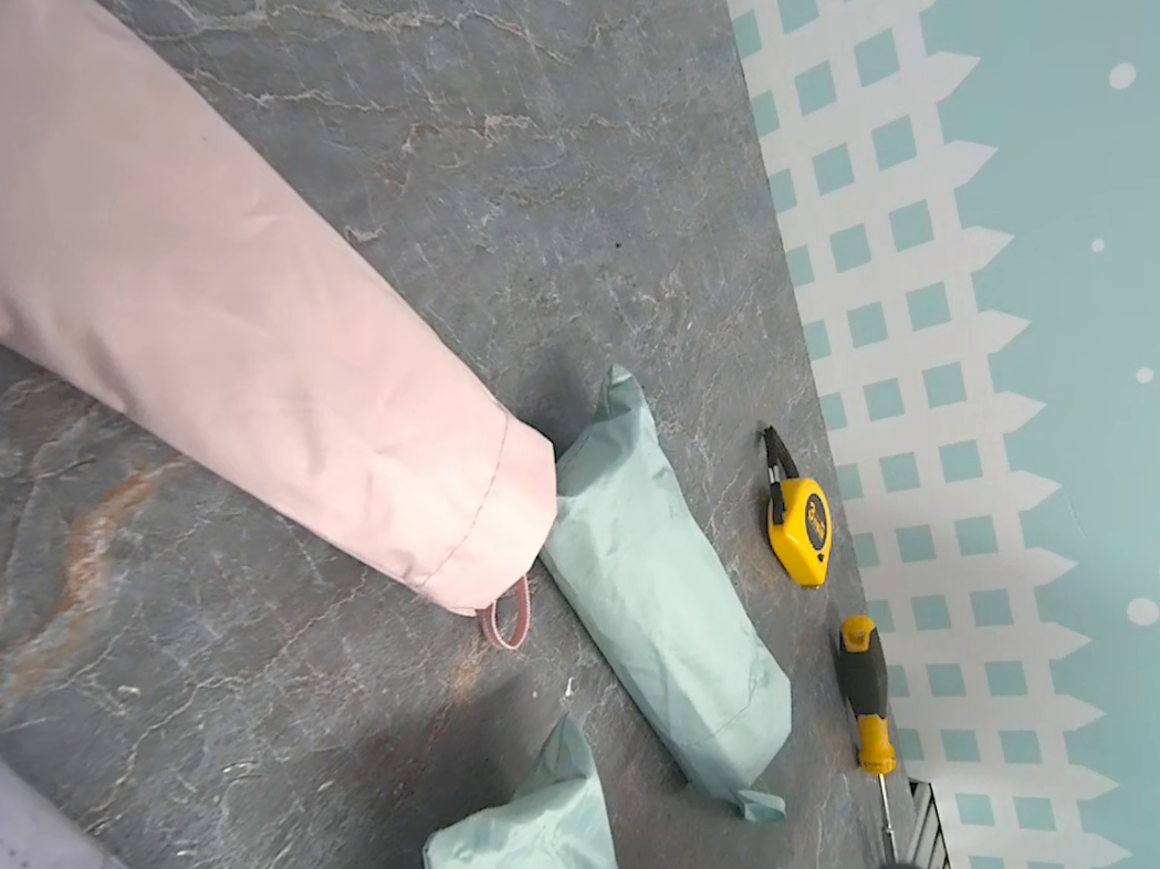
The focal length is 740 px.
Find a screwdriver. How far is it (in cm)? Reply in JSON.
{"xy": [859, 651], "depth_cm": 53.2}
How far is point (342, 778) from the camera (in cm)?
20.8
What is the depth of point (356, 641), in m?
0.219
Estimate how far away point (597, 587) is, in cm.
28.2
